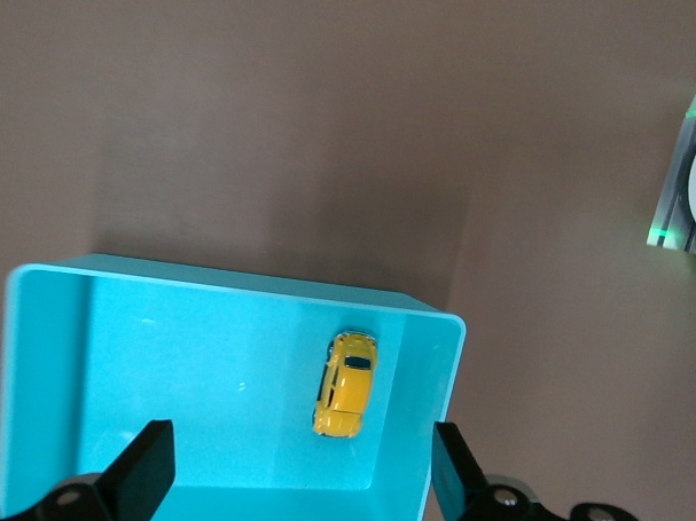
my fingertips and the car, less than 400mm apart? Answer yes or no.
Yes
